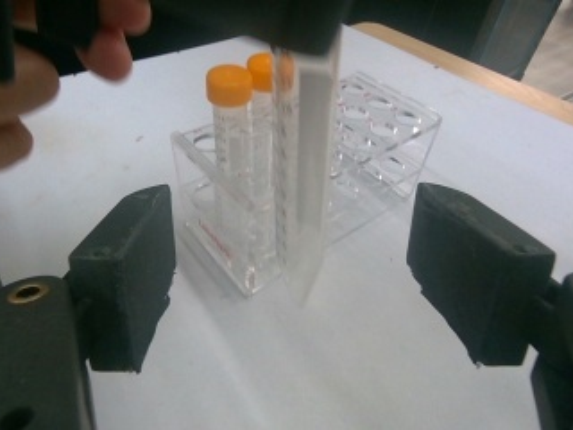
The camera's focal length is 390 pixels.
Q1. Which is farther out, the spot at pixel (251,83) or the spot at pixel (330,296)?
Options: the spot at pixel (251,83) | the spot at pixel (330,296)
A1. the spot at pixel (330,296)

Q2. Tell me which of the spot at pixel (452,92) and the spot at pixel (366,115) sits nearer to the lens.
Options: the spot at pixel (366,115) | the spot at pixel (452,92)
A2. the spot at pixel (366,115)

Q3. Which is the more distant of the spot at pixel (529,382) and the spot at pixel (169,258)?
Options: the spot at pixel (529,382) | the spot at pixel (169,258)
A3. the spot at pixel (529,382)

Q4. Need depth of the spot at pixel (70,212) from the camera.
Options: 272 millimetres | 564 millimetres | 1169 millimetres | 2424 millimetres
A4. 272 millimetres

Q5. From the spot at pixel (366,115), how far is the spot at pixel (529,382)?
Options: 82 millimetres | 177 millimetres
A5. 177 millimetres

